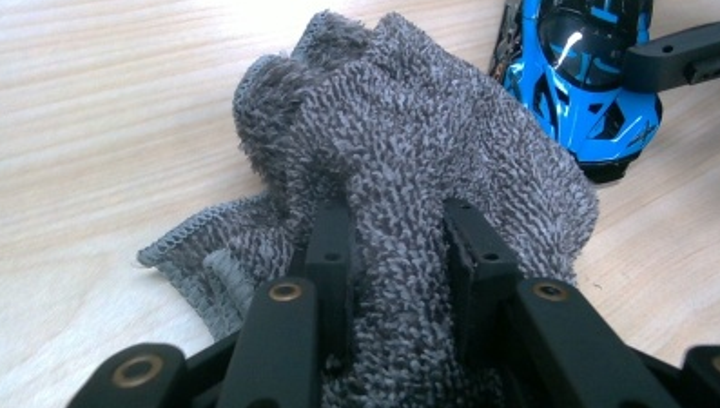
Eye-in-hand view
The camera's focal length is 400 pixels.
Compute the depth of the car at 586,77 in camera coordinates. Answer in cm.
15.8 centimetres

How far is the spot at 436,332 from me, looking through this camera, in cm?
7.6 centimetres

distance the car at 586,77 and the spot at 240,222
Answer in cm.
14.5 centimetres

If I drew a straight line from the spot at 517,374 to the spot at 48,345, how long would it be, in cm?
12.5 centimetres

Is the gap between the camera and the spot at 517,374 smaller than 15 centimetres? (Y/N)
Y

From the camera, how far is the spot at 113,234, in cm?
12.7 centimetres

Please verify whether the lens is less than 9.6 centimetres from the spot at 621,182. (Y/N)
N

